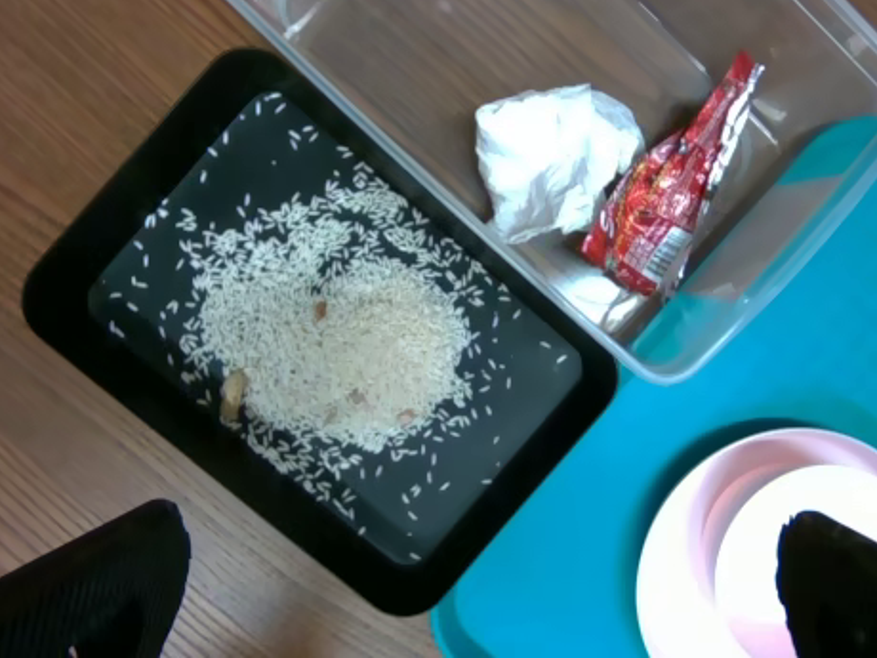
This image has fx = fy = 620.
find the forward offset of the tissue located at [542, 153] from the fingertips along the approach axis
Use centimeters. 24.6 centimeters along the approach axis.
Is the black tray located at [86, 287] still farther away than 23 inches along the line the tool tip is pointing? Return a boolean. False
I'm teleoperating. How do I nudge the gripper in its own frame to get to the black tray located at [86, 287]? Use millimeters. It's 225 millimeters to the left, 65 millimeters down and 245 millimeters forward in the gripper's frame.
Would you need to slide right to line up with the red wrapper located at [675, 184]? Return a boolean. True
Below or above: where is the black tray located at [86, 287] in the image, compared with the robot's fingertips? In the image, the black tray located at [86, 287] is above the robot's fingertips.
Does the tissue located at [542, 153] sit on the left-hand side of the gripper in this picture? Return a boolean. False
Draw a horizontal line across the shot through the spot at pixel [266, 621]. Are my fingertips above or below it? The fingertips appear above the spot at pixel [266, 621] in the shot.
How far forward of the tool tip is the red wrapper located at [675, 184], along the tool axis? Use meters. 0.243 meters from the fingertips.
